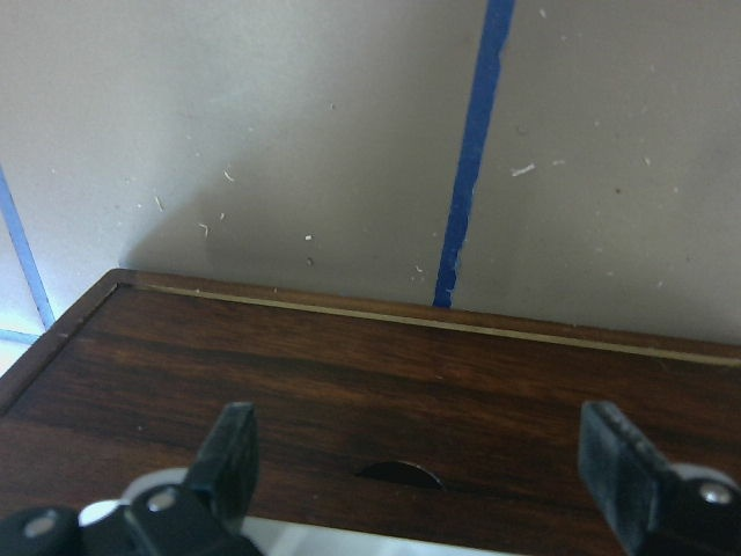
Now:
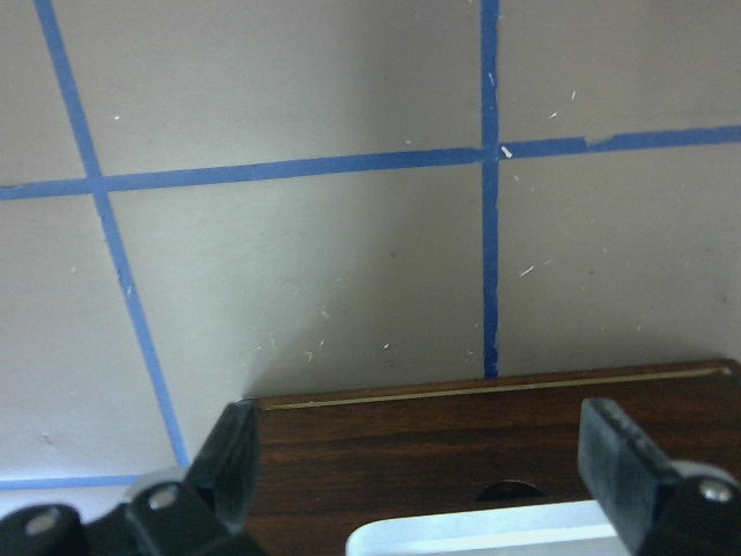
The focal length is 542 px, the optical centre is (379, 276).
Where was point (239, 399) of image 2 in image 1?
[115, 265]
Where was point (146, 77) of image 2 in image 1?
out of view
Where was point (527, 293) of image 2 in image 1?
[514, 204]
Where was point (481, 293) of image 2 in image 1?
[447, 190]
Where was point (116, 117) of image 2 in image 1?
out of view
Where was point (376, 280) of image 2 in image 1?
[301, 141]
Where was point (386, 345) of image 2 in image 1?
[308, 236]
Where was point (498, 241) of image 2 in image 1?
[487, 115]
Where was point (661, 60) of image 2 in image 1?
out of view
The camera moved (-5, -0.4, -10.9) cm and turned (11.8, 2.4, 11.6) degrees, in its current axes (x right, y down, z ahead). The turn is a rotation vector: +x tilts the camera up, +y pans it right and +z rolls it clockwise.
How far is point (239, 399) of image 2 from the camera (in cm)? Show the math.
Match in image 1: (115, 265)
Lens distortion: small
With the camera's turn undone = (115, 265) rotated by (-11.8, -2.4, -11.6) degrees = (93, 437)
Parallax in x = 93 − 239 = -146 px
Pixels from centre = 93 − 379 = -286 px
Depth = (focal length × move right − pixels from centre × move ahead) ÷ parallax = (542 × (-5) − (-286) × (-10.9)) ÷ (-146) = (-2710 − 3117.4) ÷ (-146) = -5827.4 ÷ (-146) = 39.9 cm
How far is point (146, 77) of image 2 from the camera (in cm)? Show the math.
Match in image 1: out of view, so can't triangulate
Depth ≈ 30.9 cm
